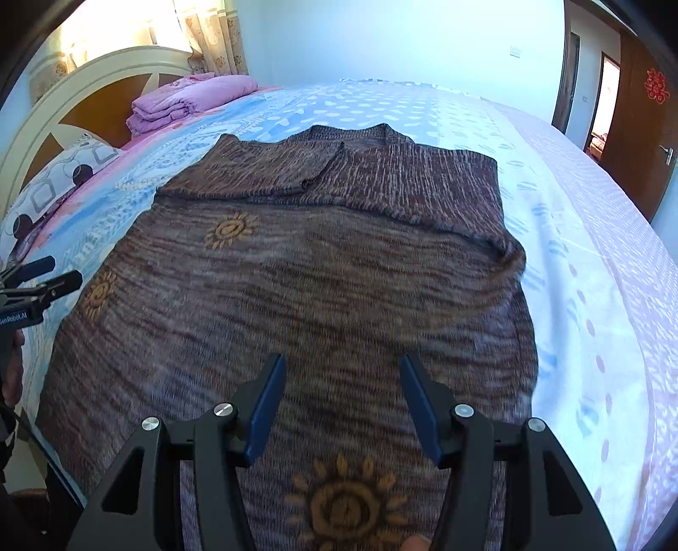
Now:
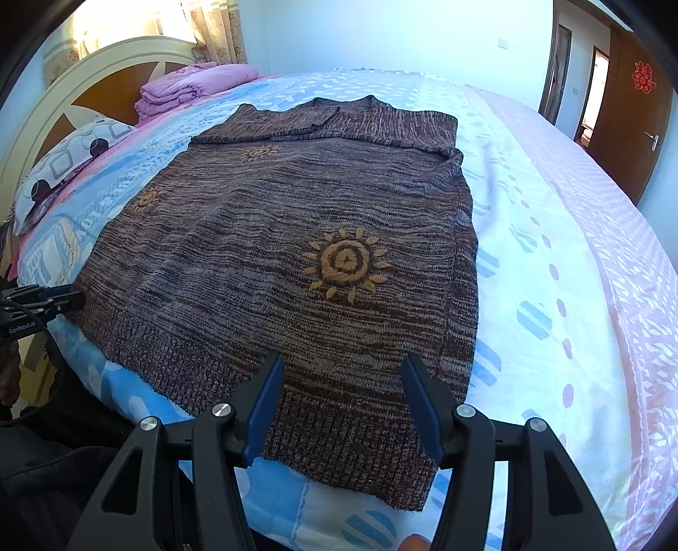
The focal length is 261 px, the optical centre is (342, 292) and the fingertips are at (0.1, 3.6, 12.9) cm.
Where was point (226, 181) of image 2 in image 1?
[180, 292]
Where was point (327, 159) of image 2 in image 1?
[322, 264]
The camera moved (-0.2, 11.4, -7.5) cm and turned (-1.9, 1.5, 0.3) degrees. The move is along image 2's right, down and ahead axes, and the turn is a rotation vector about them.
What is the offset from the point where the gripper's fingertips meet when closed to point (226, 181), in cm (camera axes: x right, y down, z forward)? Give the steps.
Match in image 1: (180, 292)
Lens distortion: too large to triangulate
Depth by eye ≈ 24.2 cm
Right of the camera ≈ -12.5 cm
Down from the camera ≈ -11.9 cm
Offset = (right, down, depth) - fingertips = (-12.5, -11.9, 24.2) - (0.1, 3.6, 12.9) = (-12.6, -15.5, 11.3) cm
Between the fingers? no
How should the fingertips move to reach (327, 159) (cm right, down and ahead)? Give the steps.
Match in image 1: (322, 264)
Lens distortion: too large to triangulate
Depth by eye ≈ 24.5 cm
Right of the camera ≈ -1.5 cm
Down from the camera ≈ -13.8 cm
Offset = (right, down, depth) - fingertips = (-1.5, -13.8, 24.5) - (0.1, 3.6, 12.9) = (-1.6, -17.4, 11.6) cm
Between the fingers? no
